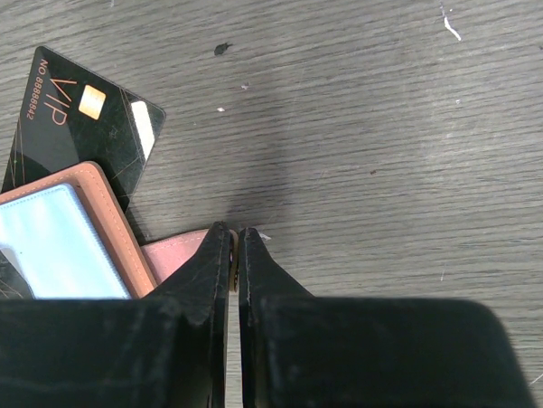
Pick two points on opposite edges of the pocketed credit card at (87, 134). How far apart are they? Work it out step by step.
True size ~ 5.6 cm
Edge pixels: (19, 118), (151, 150)
Size in the image = sqrt((151 - 19)**2 + (150 - 118)**2) = 136 px
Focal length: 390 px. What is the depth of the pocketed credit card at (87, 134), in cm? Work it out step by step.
Depth = focal length * true size / size in the image = 390 * 5.6 / 136 = 16.1 cm
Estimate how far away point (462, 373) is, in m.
0.031
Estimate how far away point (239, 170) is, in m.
0.148
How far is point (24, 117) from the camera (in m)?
0.154
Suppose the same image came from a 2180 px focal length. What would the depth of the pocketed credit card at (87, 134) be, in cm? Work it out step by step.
Depth = focal length * true size / size in the image = 2180 * 5.6 / 136 = 89.8 cm
